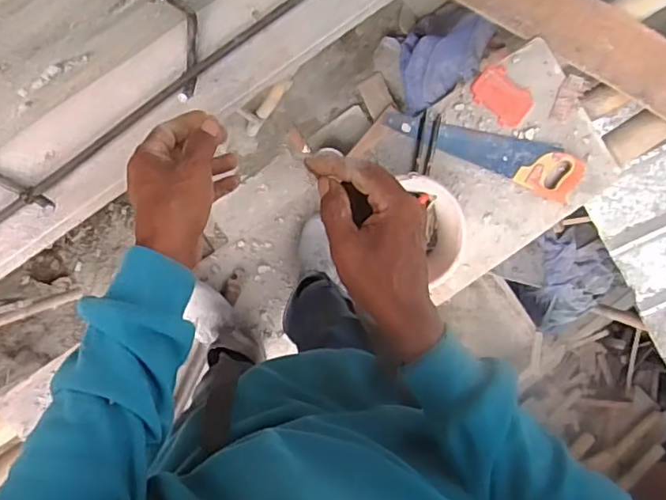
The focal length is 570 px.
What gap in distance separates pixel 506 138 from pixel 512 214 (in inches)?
6.83

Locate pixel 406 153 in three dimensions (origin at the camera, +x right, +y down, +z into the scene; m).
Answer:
(0.167, -0.218, 1.275)

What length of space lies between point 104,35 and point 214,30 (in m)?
0.106

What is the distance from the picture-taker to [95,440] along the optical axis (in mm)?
347

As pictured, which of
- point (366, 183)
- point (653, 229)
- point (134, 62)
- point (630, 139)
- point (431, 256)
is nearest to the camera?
point (366, 183)

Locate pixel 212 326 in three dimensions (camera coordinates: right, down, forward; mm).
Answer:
(-257, 163, 1222)

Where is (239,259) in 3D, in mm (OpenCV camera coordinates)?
(-212, 20, 1294)

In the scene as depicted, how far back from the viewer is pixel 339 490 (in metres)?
0.316

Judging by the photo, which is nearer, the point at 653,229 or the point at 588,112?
the point at 588,112

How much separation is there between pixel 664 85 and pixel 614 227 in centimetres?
58.0

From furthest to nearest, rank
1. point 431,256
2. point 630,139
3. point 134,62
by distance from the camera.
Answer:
point 630,139 → point 431,256 → point 134,62

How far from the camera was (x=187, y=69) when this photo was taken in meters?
0.496

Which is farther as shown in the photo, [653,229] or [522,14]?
[653,229]

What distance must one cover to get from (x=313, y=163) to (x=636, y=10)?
117.8 centimetres

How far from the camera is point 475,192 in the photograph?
129.3 centimetres

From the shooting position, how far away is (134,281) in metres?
0.377

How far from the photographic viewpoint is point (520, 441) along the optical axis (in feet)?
1.215

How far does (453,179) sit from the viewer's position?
1290 millimetres

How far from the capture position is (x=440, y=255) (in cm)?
118.9

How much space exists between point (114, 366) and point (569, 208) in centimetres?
120.3

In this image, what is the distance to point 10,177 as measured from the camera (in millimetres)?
487

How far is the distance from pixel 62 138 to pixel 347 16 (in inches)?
11.06

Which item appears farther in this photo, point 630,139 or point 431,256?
point 630,139
